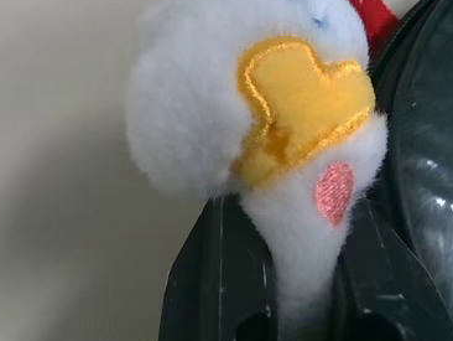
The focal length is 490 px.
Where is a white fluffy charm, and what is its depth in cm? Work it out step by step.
Position in the image: (253, 97)
Edges: (126, 119), (364, 193)
Span in the image = √((364 − 126)² + (193 − 119)²) = 249 px
True span ≈ 3.8 cm
Distance from the camera = focal length × true span / span in the image = 490 × 3.8 / 249 = 7.5 cm
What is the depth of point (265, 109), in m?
0.07
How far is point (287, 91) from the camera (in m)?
0.07
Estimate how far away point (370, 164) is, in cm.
7.4
